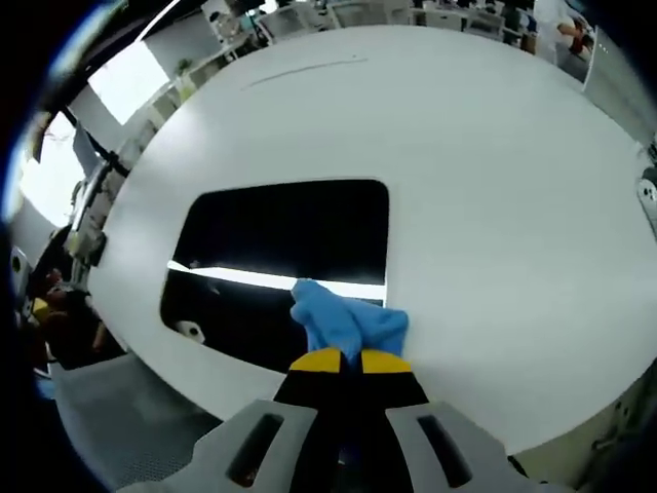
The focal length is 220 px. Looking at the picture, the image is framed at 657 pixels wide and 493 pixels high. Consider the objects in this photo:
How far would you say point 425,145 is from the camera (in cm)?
19.0

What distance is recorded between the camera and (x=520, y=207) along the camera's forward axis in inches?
5.75

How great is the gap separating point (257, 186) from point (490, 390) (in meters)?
0.27

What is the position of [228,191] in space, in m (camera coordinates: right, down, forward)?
(-0.121, -0.066, 0.211)

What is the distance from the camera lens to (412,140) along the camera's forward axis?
0.20 m

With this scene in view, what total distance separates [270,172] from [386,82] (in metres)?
0.24

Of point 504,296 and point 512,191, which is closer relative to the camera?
point 504,296

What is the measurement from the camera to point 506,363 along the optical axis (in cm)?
10.6

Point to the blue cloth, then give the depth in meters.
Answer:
(347, 323), 0.108 meters

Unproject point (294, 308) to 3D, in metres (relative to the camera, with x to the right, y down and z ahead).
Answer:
(-0.026, 0.033, 0.122)

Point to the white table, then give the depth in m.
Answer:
(493, 175), 0.164 m

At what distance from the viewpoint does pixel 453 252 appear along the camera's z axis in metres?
0.15

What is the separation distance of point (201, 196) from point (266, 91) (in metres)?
0.27

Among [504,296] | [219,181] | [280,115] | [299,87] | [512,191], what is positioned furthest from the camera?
[299,87]

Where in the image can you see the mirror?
[282,241]

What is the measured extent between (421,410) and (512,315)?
0.12 m

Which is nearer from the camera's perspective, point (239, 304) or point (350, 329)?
point (350, 329)

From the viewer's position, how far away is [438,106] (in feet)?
0.71

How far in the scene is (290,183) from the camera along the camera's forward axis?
0.636ft

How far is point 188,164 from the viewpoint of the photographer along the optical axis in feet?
0.90
